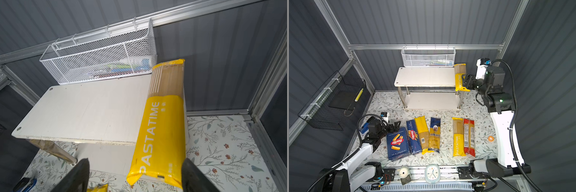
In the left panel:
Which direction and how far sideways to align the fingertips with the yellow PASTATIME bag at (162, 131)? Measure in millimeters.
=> Estimate: 49 millimeters to the right.
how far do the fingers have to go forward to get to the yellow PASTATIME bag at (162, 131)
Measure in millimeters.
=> It's 104 millimeters.
